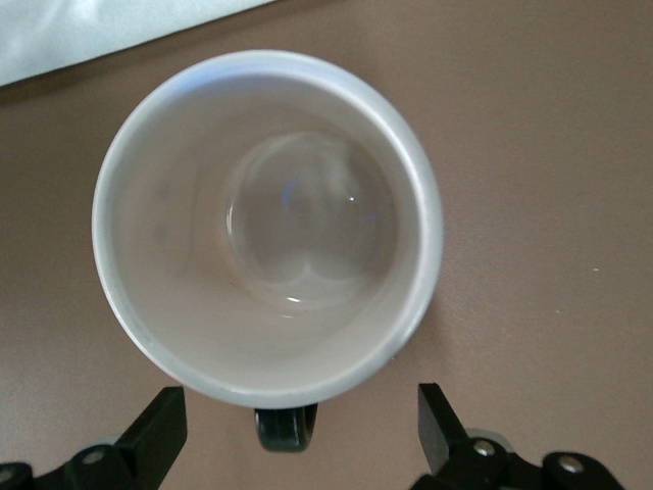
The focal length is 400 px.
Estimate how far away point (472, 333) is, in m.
0.191
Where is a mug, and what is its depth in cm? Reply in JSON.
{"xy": [268, 214], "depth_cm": 19.2}
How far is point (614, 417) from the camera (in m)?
0.190
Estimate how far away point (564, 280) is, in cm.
18.5
